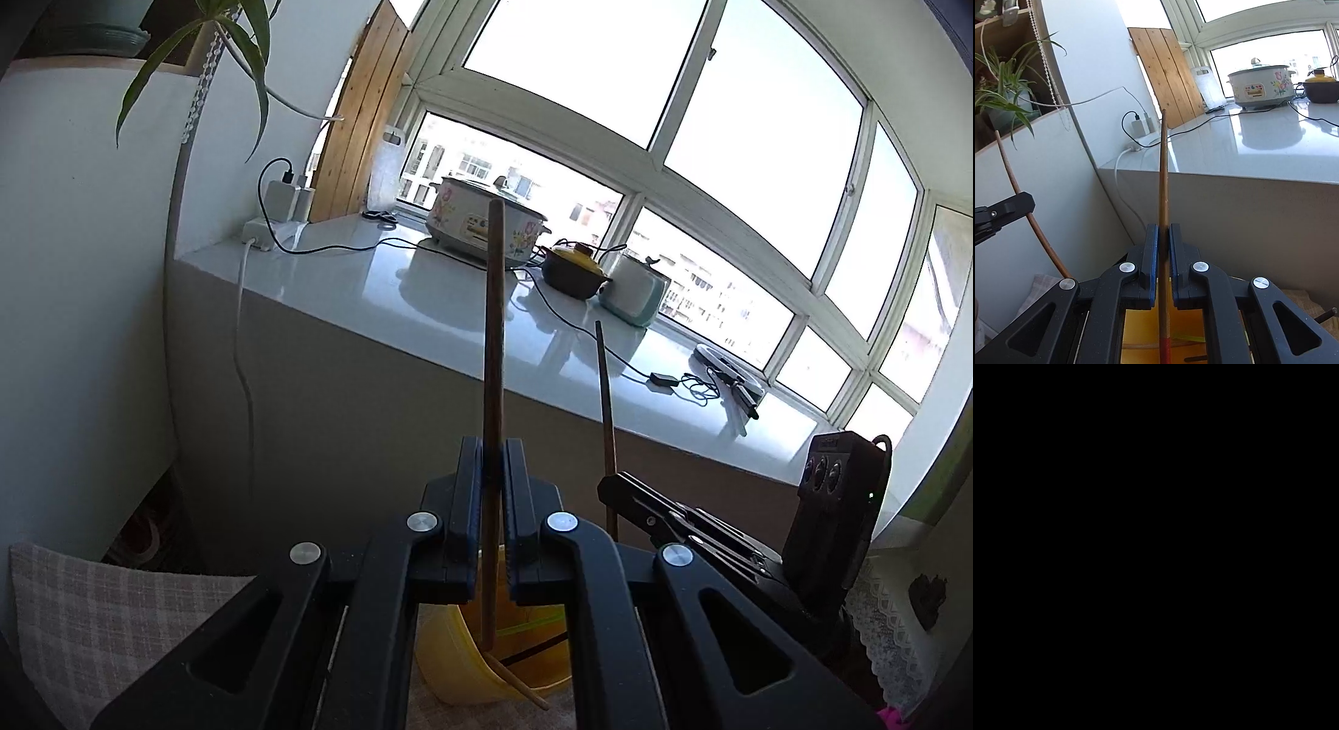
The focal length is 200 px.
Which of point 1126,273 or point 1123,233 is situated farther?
point 1123,233

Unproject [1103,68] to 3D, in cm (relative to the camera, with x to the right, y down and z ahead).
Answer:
(-16.8, -34.9, 51.3)

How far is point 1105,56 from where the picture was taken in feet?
1.674

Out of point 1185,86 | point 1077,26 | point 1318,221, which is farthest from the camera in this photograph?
point 1185,86

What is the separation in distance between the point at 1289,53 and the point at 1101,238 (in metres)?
1.070

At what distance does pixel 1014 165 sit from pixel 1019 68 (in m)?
0.273

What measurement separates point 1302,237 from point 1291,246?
0.087 feet

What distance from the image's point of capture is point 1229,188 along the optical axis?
0.863 feet

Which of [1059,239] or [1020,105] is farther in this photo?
[1059,239]

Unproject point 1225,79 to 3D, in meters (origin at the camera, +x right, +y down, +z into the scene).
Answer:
(0.357, -0.539, 0.876)

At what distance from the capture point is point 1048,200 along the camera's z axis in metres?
0.459

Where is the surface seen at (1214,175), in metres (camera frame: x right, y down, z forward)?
(0.082, -0.010, 0.274)

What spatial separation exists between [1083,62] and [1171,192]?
0.453 m

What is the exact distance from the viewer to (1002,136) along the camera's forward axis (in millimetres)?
365

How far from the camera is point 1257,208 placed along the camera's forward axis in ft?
0.797

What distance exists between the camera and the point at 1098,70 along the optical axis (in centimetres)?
50.4

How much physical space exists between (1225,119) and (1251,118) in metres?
0.100

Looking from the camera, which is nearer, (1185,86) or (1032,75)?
(1032,75)

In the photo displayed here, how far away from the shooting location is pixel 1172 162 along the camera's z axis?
1.250ft

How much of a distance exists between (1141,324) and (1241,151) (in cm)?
30.4

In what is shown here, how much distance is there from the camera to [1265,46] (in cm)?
63.0

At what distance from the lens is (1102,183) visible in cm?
56.6

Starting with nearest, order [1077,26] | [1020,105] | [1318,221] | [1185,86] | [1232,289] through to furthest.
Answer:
[1232,289] → [1318,221] → [1020,105] → [1077,26] → [1185,86]
